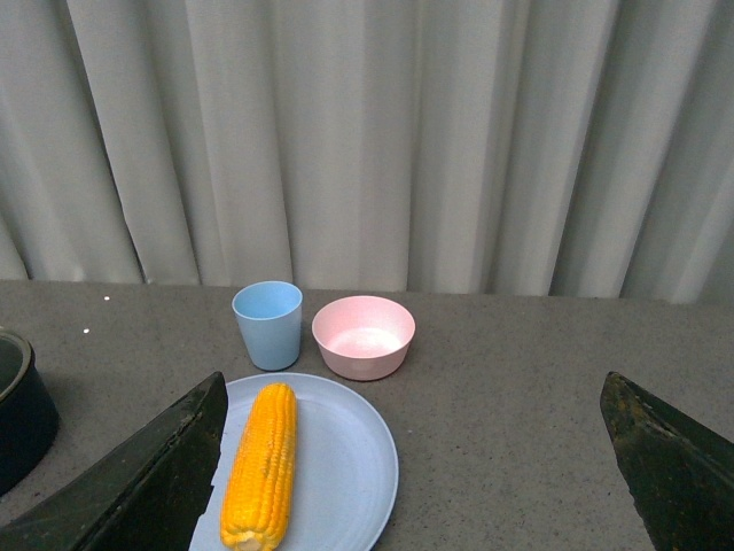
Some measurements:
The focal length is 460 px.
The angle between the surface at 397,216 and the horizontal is 90 deg.
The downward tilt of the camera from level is 30 deg.
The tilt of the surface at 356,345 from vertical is 85 deg.
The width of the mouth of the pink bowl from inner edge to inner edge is 108 millimetres.
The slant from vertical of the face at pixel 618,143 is 2 deg.
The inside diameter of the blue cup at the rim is 70 millimetres.
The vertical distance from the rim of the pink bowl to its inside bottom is 42 millimetres.
